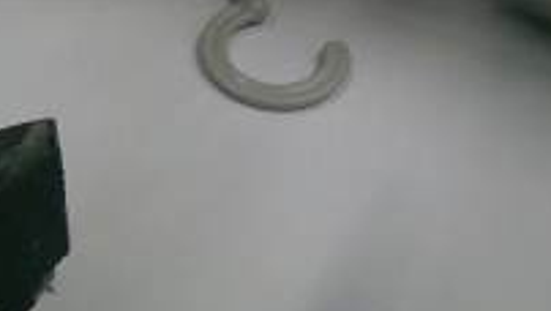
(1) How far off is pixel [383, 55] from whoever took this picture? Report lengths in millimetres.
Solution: 278 millimetres
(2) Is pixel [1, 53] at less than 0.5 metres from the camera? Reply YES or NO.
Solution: YES
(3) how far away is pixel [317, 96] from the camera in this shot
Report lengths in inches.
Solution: 9.9 inches
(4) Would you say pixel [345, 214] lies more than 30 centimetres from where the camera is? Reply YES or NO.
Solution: NO
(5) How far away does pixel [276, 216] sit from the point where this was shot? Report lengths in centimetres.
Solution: 21.4 centimetres
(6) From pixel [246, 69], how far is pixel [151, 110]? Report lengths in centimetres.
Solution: 4.7 centimetres
